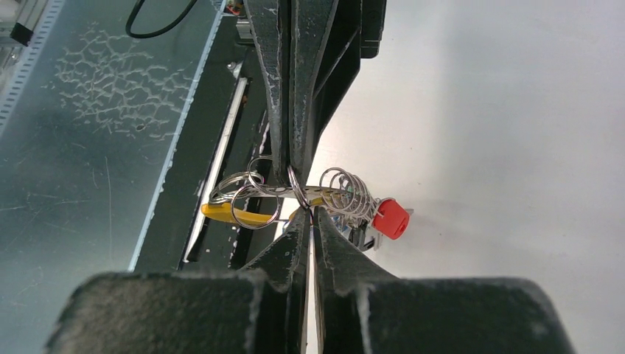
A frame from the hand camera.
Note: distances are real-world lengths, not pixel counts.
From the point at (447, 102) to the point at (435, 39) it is 7.9 cm.
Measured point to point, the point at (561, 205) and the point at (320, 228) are 26.3 cm apart.
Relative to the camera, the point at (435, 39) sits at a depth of 34.6 cm.
